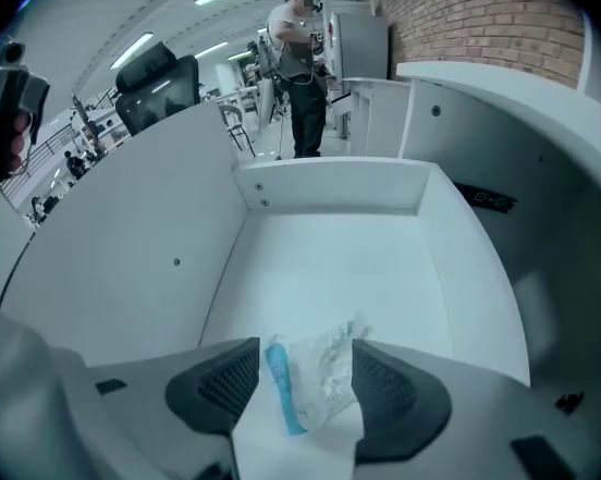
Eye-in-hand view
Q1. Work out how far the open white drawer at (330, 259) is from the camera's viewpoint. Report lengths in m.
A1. 0.202 m

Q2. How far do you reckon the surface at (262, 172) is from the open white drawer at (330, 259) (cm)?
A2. 15.3 cm

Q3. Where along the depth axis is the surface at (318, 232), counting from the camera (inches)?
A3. 9.1 in

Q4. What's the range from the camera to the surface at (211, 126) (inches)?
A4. 7.0 in

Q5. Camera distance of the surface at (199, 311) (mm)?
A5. 165 mm

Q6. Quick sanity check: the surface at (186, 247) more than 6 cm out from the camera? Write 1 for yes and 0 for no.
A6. 1

